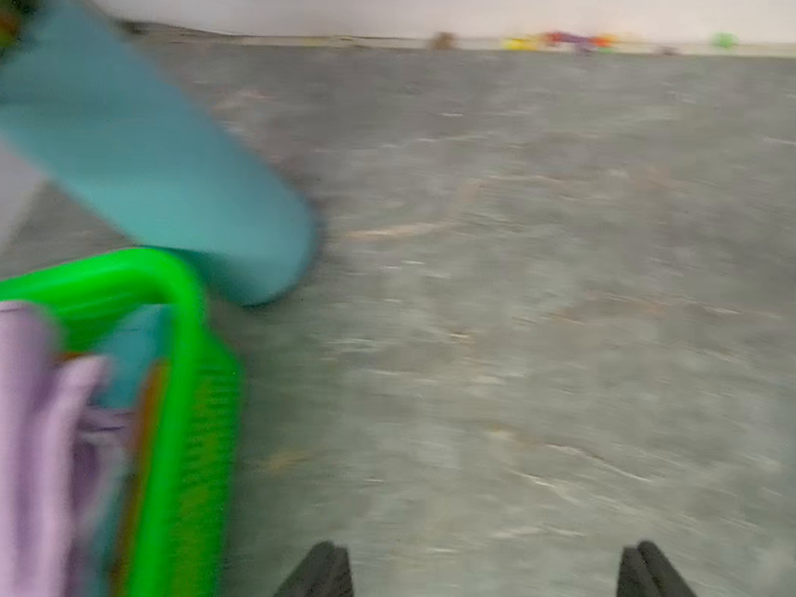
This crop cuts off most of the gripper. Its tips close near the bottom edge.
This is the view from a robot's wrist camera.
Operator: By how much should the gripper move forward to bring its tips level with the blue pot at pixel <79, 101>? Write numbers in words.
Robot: twenty-one centimetres
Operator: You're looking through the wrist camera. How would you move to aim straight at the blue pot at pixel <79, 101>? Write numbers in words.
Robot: left twenty centimetres, up five centimetres
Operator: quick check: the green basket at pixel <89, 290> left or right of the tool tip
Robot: left
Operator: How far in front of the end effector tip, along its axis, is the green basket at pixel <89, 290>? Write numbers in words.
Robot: twenty-four centimetres
